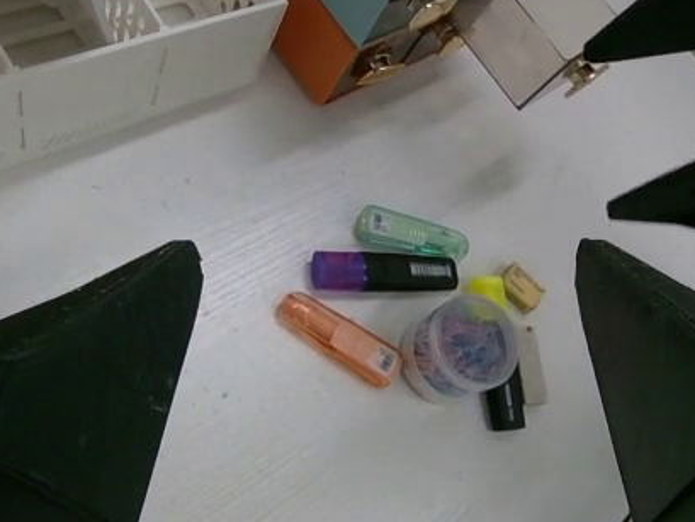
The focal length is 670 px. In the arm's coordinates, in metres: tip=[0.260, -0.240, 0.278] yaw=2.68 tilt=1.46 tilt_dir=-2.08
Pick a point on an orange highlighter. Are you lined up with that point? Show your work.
Orange highlighter: pixel (330, 332)
Spot straight below the gripper: (190, 451)
Offset right in the picture ~ 0.070 m
Offset up in the picture ~ 0.073 m
Picture right, in the arm's axes = (cos(yaw), sin(yaw)) = (cos(2.68), sin(2.68)) = (-0.895, 0.445)
Picture up, in the arm's axes = (-sin(yaw), cos(yaw)) = (-0.445, -0.895)
Move = offset right * picture right + offset up * picture up = 0.070 * (-0.895, 0.445) + 0.073 * (-0.445, -0.895) = (-0.095, -0.034) m
New position = tip + move = (0.260, -0.240) + (-0.095, -0.034) = (0.165, -0.274) m
Distance to move = sqrt((-0.095)**2 + (-0.034)**2) = 0.101 m
Lined up (within 0.02 m)? 0.101 >= 0.02, so no
